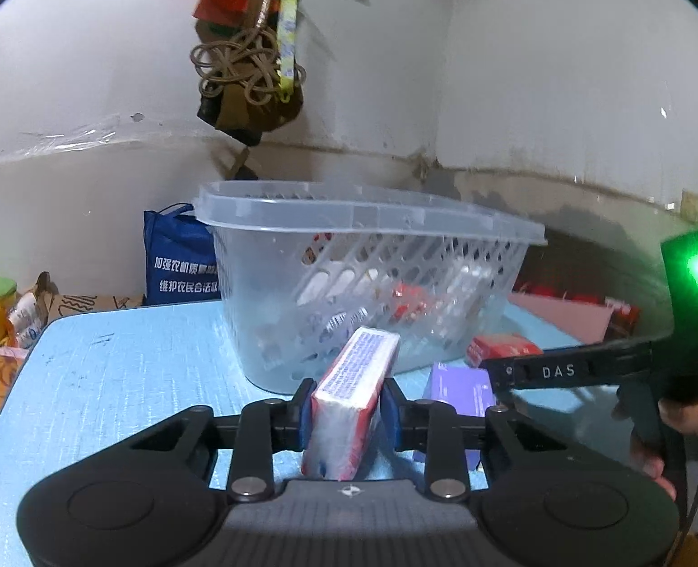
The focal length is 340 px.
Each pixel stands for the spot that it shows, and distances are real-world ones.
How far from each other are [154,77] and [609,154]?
4.668ft

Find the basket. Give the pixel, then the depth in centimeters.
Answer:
(366, 225), 17.5 centimeters

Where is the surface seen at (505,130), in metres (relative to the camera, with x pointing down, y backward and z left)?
(-0.610, -1.125, -0.610)

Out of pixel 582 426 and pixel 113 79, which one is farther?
pixel 113 79

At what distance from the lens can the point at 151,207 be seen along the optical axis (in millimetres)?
851

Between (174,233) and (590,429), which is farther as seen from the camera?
(174,233)

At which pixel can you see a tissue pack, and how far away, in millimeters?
(348, 405), 122 millimeters

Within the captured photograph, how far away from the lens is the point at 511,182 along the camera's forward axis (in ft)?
3.727

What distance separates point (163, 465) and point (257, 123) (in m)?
0.866

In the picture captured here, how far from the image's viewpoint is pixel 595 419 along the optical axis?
0.206 m

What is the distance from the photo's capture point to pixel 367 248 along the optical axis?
19.2 centimetres

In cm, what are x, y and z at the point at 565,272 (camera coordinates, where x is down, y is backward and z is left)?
(-4.8, -93.0, -69.8)

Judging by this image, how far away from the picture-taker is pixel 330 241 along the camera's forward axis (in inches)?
7.11

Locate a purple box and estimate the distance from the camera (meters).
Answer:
[458,387], 0.172 meters

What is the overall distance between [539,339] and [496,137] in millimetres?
1102

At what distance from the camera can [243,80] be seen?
2.263 ft

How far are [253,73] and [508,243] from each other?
749 millimetres

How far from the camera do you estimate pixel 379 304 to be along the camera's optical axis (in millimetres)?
218

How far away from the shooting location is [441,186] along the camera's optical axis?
1.418 meters

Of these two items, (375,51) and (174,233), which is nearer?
(174,233)
